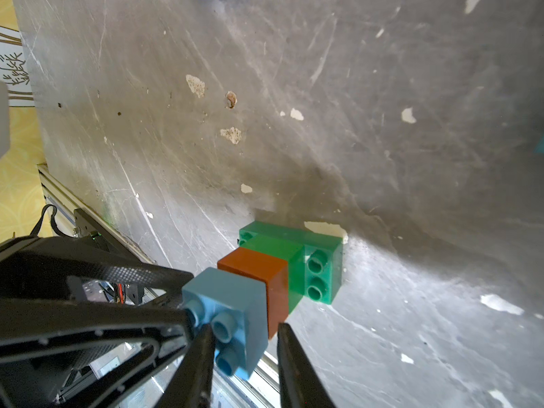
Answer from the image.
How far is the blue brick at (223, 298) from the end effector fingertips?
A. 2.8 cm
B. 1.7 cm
B
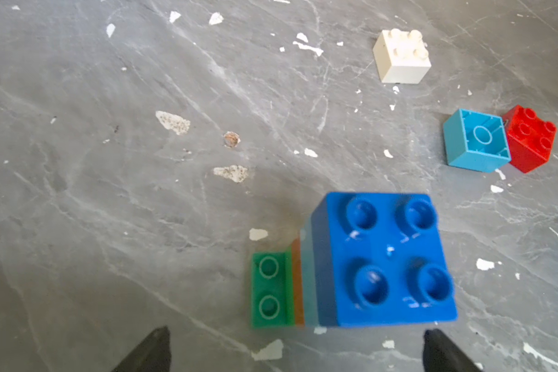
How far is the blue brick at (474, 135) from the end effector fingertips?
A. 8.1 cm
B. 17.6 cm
B
